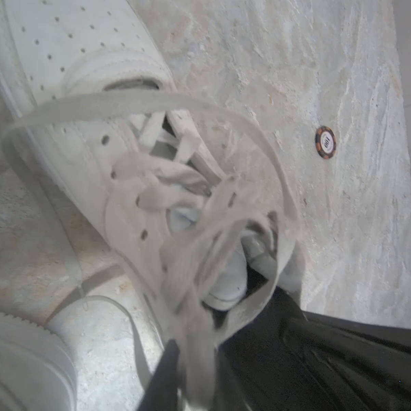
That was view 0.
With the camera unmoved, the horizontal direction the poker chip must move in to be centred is left.
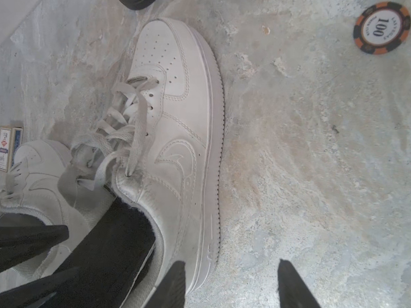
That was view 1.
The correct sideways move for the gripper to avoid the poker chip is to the left.
